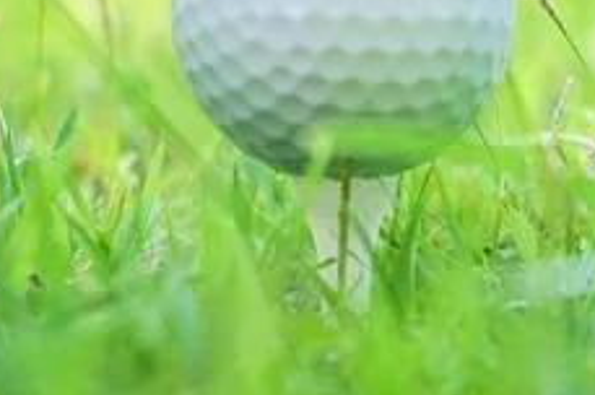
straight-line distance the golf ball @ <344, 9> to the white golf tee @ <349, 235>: 3.0cm
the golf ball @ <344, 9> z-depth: 32.9cm
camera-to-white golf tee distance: 34.0cm
